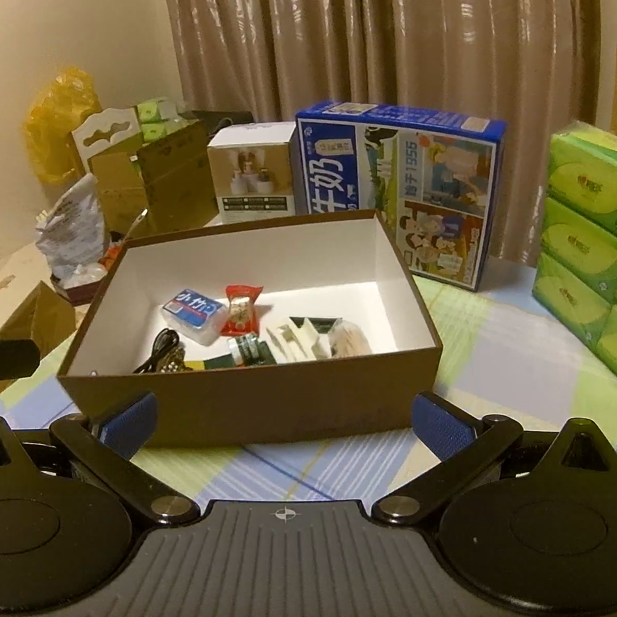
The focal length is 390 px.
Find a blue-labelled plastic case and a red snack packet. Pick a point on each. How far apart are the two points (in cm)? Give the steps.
Blue-labelled plastic case: pixel (193, 314), depth: about 49.4 cm
Red snack packet: pixel (242, 311), depth: about 49.2 cm
Difference across the image: about 6.4 cm
Depth difference = 49.4 - 49.2 = 0.2 cm
Distance = sqrt(difference across the image^2 + depth difference^2) = sqrt(6.4^2 + 0.2^2) = 6.4 cm
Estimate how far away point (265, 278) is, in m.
0.540
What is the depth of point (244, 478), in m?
0.346
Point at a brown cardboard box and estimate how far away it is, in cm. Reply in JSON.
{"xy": [265, 404], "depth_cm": 32.6}
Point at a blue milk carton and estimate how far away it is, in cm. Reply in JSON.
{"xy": [401, 190], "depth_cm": 48.3}
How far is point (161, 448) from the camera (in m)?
0.378
